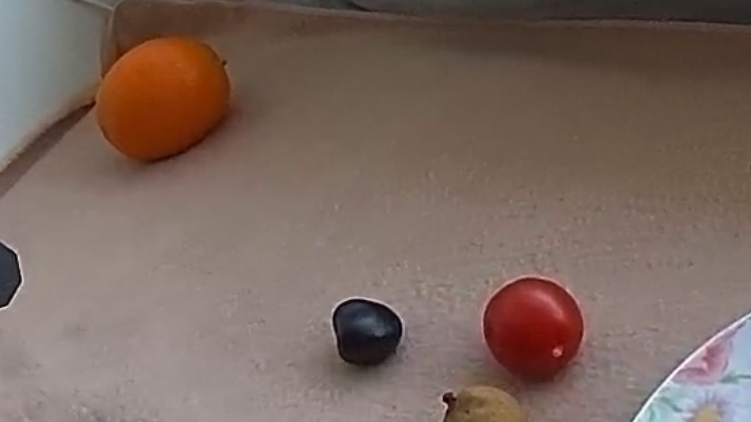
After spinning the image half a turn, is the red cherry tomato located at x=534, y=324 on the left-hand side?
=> yes
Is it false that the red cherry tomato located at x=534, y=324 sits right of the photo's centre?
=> no
